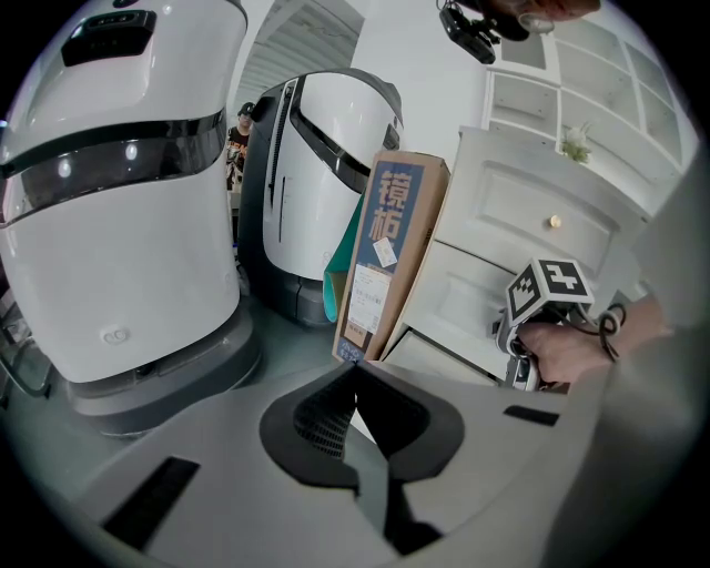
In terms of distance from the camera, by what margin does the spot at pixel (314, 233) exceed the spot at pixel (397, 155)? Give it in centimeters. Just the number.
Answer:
25.0
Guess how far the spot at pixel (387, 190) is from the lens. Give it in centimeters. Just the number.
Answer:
32.5
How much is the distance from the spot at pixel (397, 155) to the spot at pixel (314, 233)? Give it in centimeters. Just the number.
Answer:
34.8
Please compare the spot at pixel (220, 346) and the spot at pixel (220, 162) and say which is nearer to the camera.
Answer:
spot at pixel (220, 162)
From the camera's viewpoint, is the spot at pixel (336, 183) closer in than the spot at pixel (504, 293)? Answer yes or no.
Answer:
no
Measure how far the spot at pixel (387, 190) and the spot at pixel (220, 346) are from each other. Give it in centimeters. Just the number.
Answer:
53.5
